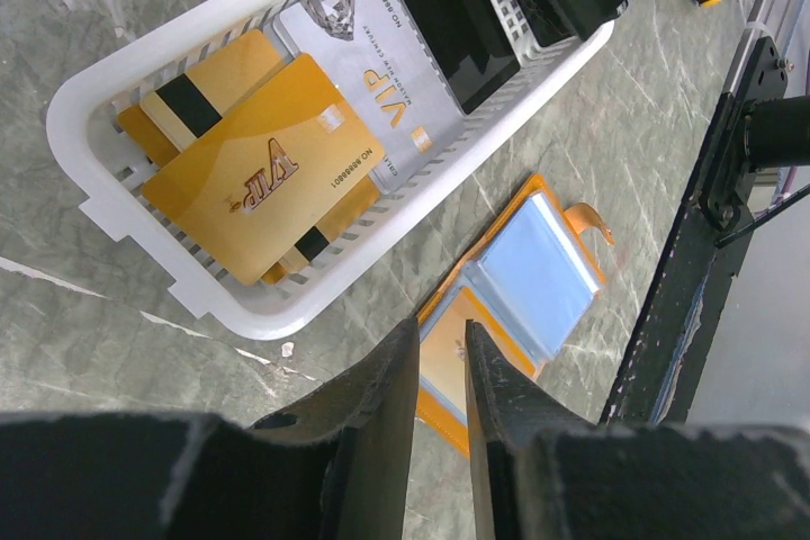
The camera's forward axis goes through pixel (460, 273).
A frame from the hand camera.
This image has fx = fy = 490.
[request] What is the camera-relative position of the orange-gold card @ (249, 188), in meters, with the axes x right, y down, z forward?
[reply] (-0.084, -0.034, 0.192)
